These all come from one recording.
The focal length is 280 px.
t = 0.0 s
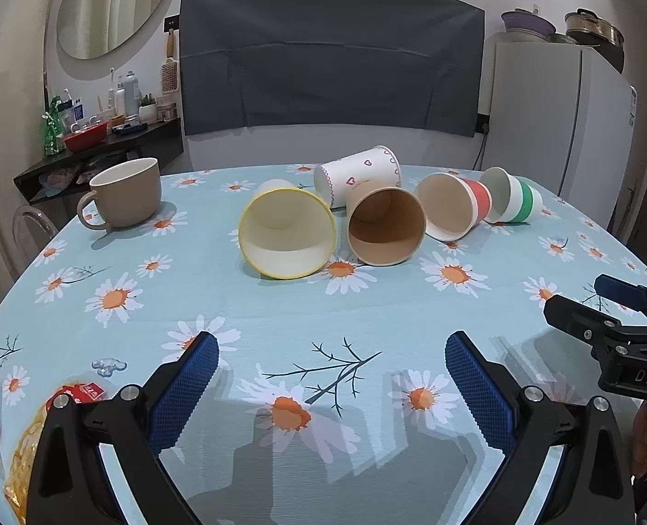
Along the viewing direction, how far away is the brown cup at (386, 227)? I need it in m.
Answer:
0.28
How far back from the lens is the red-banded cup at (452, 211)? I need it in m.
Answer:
0.27
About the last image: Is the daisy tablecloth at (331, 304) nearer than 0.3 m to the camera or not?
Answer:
yep
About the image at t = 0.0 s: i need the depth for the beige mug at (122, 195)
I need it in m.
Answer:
0.26
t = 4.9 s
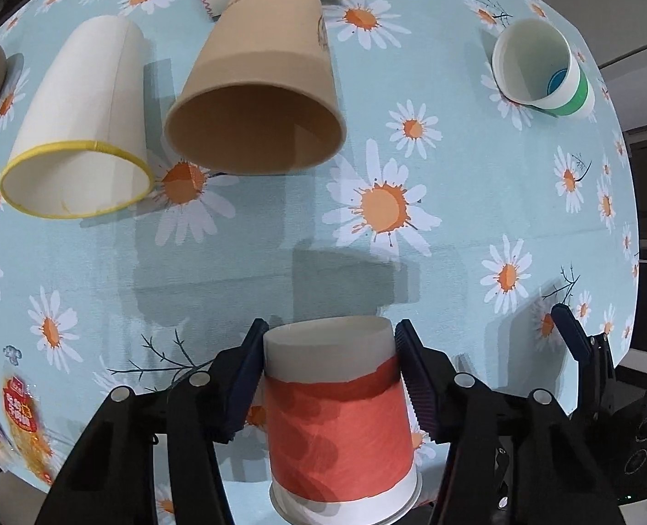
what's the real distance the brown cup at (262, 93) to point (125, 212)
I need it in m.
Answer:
0.09
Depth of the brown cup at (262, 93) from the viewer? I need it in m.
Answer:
0.12
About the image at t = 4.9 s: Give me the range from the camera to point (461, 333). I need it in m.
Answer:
0.16
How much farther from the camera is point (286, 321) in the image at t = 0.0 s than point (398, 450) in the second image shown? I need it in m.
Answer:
0.10
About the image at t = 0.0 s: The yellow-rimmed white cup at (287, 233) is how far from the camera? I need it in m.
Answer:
0.24
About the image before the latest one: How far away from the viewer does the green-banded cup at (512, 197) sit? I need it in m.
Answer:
0.29
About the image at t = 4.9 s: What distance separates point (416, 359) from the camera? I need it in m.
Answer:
0.09
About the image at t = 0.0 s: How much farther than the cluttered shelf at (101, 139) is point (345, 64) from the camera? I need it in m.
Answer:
0.17
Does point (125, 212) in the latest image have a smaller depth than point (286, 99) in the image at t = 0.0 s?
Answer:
yep
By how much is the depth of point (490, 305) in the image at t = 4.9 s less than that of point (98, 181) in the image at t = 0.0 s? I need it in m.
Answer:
0.11
